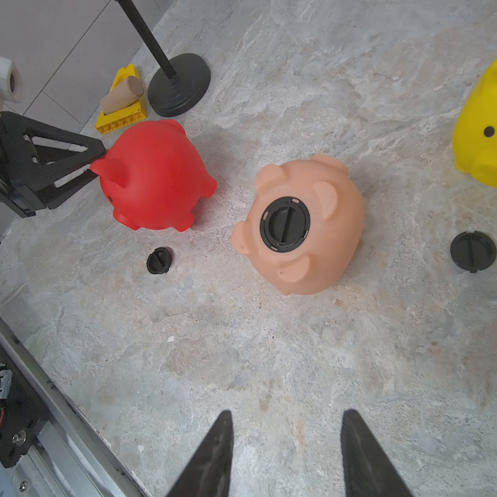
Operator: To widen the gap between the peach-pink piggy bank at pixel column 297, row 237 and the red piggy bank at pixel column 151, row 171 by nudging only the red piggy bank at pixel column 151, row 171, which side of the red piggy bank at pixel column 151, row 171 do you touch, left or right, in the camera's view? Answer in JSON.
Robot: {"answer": "right"}
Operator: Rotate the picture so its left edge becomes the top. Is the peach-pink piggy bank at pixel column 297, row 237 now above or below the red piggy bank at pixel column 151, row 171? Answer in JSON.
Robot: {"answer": "below"}
